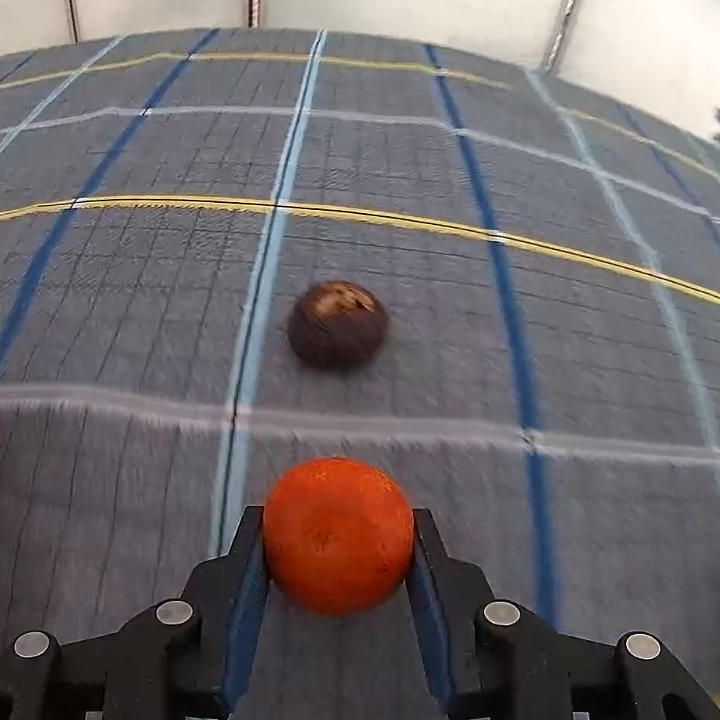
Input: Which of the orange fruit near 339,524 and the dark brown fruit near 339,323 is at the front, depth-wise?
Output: Pretty sure it's the orange fruit.
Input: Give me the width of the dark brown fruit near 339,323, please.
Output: It's about 3.1 centimetres across.
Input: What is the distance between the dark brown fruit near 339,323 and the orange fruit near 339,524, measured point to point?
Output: It comes to 7.7 centimetres.
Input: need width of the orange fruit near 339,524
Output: I'd say 3.2 centimetres.
